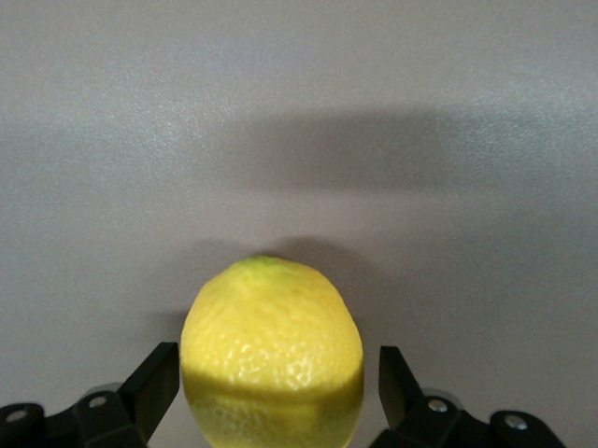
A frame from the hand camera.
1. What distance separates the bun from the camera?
Not in this picture.
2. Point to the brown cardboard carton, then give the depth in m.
Not in this picture.
3. Do you have the yellow lemon in sight?
Yes.
4. Please identify which of the surface at (341, 259) and the surface at (334, 338) is nearest the camera.
The surface at (334, 338).
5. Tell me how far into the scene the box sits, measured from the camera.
No box visible.
